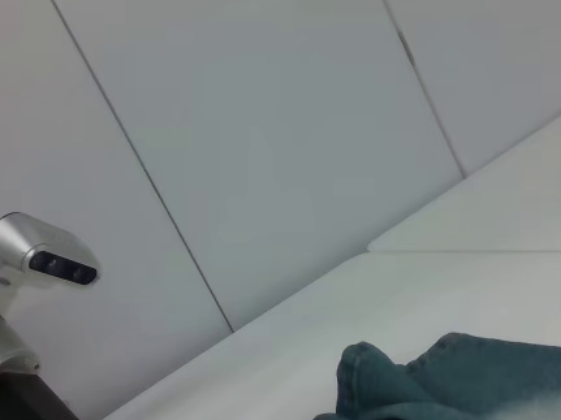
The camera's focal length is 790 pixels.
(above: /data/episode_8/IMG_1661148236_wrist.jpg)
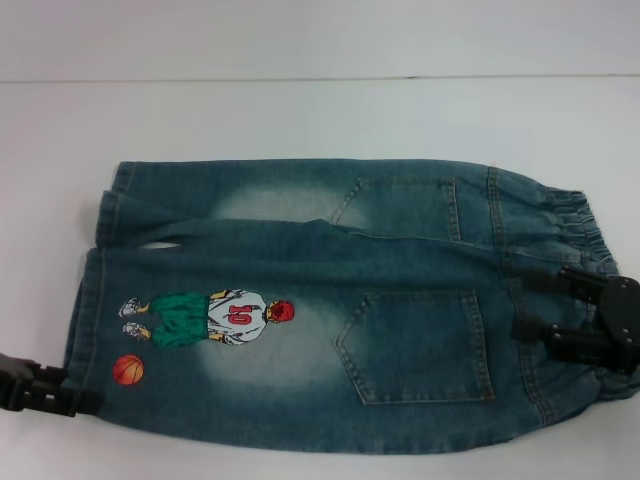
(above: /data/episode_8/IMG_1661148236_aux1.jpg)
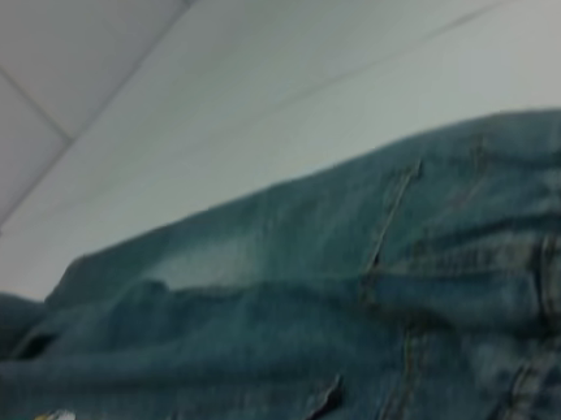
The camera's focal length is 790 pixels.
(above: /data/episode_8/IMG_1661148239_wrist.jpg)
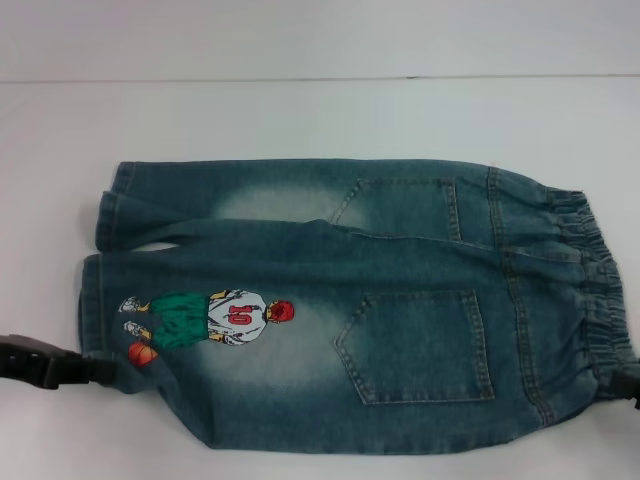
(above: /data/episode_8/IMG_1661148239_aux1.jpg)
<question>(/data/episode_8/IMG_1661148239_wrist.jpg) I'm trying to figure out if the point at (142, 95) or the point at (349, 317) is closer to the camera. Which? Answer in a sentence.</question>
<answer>Of the point at (142, 95) and the point at (349, 317), the shallower in depth is the point at (349, 317).</answer>
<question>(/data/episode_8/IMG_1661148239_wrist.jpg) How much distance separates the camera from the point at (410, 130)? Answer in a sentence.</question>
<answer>From where the picture was taken, the point at (410, 130) is about 48.1 centimeters away.</answer>
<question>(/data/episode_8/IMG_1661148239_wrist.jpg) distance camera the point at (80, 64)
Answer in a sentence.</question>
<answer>As far as I can tell, the point at (80, 64) is 119.3 centimeters from the camera.</answer>
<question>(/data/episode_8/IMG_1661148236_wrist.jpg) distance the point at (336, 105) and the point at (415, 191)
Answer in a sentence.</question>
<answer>The distance from the point at (336, 105) to the point at (415, 191) is 16.6 centimeters.</answer>
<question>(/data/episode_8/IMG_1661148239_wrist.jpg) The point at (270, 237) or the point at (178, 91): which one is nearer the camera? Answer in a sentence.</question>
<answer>Out of the point at (270, 237) and the point at (178, 91), closest to the camera is the point at (270, 237).</answer>
